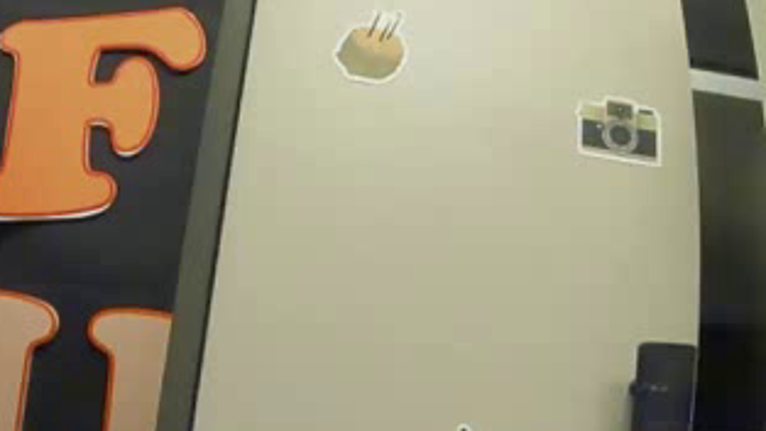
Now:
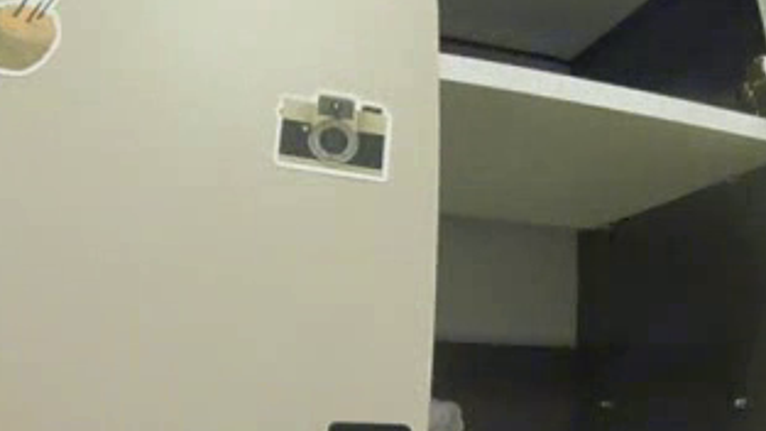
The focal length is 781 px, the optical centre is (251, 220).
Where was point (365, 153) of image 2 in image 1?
[644, 145]
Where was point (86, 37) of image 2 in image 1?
[425, 54]
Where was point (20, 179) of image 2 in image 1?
[391, 165]
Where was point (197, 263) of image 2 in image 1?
[530, 230]
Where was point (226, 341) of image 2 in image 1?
[554, 290]
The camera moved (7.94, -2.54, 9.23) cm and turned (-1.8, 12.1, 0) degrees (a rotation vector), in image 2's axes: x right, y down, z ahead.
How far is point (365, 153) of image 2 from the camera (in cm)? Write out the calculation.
Same point in image 1: (644, 145)
Lens distortion: too large to triangulate
Depth ≈ 32.6 cm
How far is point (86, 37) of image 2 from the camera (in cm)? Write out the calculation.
Same point in image 1: (425, 54)
Lens distortion: too large to triangulate
Depth ≈ 32.2 cm
